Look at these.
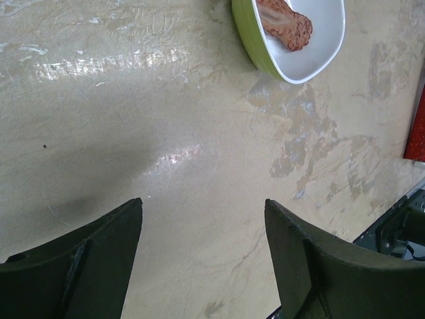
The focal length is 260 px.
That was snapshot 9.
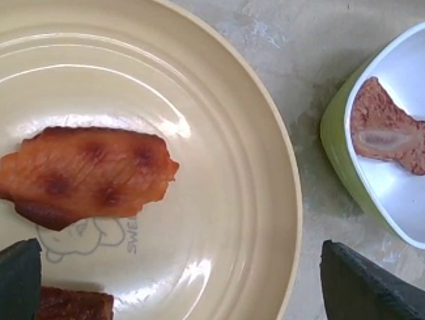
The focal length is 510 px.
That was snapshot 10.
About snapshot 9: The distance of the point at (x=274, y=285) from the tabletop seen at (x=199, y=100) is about 24cm.
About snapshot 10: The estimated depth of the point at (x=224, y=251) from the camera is 26cm.
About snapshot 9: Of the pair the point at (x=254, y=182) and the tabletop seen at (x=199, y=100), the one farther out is the point at (x=254, y=182).
